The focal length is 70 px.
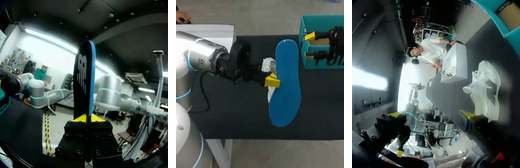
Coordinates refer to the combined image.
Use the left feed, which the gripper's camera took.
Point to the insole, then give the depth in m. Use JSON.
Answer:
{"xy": [85, 77], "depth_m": 0.119}

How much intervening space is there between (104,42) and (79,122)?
3379mm

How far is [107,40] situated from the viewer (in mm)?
2557

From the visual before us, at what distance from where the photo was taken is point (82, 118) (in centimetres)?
9.8

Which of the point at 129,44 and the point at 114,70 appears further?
the point at 114,70

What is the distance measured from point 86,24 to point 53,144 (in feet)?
11.665

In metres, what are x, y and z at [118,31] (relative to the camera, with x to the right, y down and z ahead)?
(0.935, -1.467, 1.515)

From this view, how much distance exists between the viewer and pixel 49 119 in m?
1.766

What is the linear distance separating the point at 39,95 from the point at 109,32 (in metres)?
2.303

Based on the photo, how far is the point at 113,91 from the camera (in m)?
0.331

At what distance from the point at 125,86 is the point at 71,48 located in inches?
152.66

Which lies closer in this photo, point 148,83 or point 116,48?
point 116,48

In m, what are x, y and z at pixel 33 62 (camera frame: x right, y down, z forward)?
(-1.899, -0.823, 2.224)

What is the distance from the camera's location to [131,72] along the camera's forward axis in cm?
318.9

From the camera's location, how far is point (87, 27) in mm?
2202

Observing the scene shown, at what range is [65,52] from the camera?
298.8 centimetres

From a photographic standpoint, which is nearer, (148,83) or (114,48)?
(114,48)

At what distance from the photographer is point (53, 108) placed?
8.531ft
